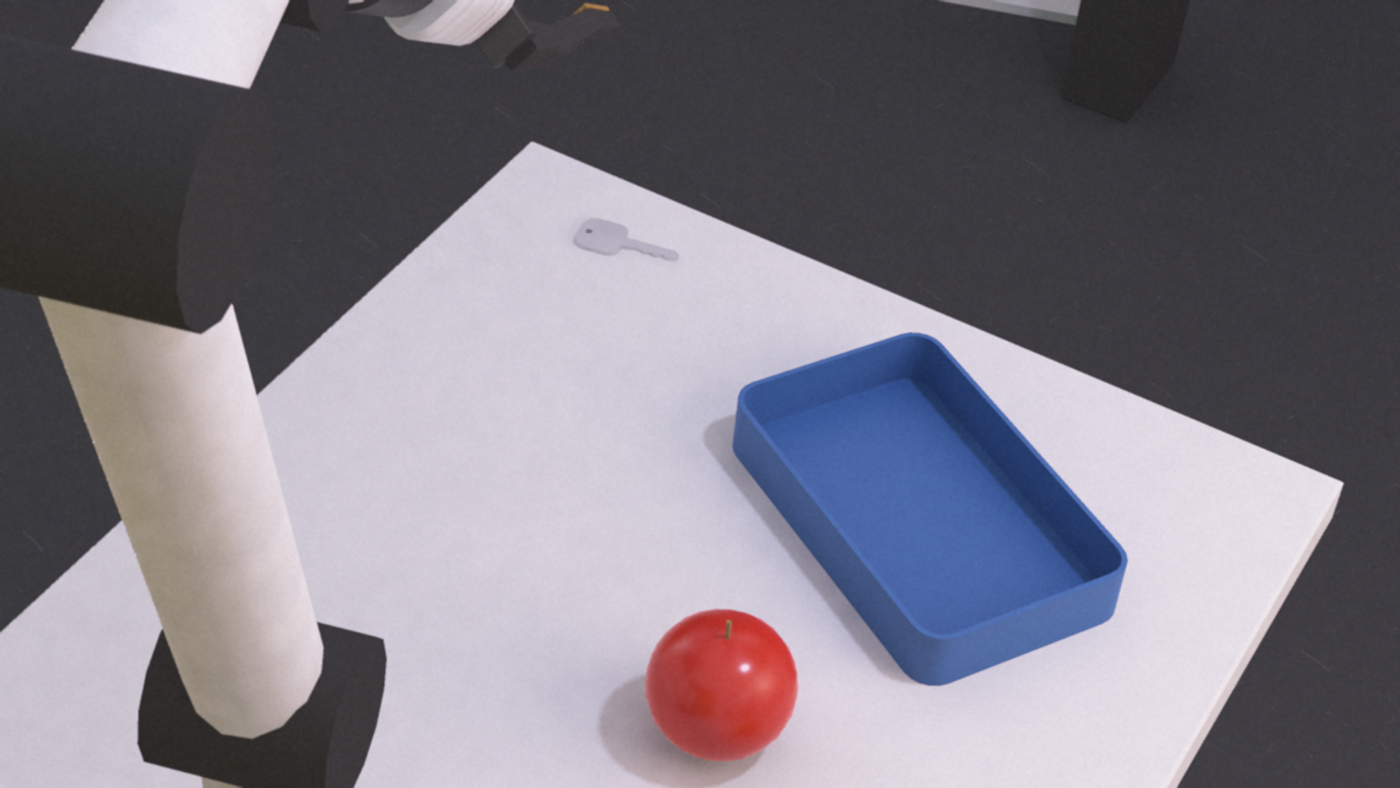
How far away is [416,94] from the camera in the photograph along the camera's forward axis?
2.605m

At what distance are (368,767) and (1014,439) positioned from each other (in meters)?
0.377

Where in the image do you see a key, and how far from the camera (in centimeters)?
(615, 240), 150.5 centimeters

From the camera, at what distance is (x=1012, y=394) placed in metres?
1.439

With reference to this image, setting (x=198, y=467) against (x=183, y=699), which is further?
(x=183, y=699)

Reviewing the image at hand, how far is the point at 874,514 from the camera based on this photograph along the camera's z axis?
1359 mm

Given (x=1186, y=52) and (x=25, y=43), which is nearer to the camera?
(x=25, y=43)

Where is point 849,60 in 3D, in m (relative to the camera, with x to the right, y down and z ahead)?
(0.151, -0.338, 2.701)

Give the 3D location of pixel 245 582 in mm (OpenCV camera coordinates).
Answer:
(-147, 61, 864)

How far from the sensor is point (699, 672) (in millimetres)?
1197

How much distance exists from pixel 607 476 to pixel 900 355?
0.175 metres

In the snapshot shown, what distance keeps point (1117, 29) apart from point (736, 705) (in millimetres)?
1535

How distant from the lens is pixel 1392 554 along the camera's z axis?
2.237 m

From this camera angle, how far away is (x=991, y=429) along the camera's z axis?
1387 millimetres

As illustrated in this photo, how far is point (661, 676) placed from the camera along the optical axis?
1.208 metres

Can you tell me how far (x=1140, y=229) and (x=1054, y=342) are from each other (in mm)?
197

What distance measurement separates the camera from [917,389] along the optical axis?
1.432m

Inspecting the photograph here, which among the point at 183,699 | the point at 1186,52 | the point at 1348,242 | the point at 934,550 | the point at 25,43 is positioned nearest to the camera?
the point at 25,43
